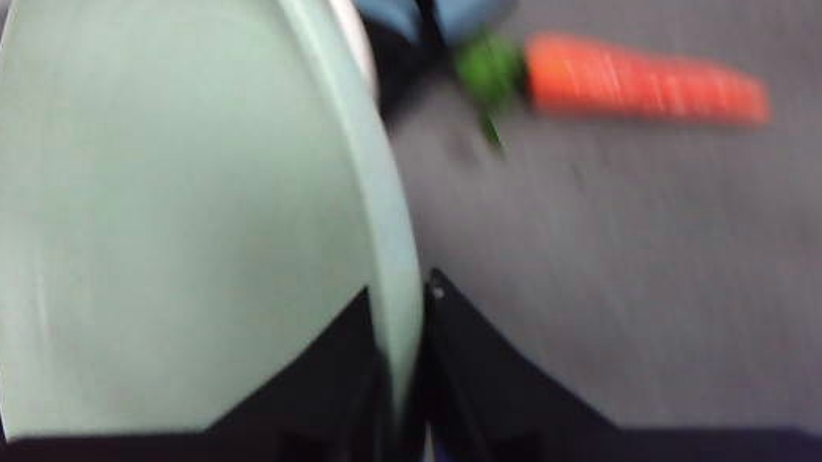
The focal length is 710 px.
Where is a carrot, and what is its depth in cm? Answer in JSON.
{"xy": [578, 76], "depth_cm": 43.7}
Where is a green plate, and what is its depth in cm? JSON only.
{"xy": [193, 186], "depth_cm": 18.0}
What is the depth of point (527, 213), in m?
0.430
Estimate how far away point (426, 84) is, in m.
0.484
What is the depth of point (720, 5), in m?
0.481
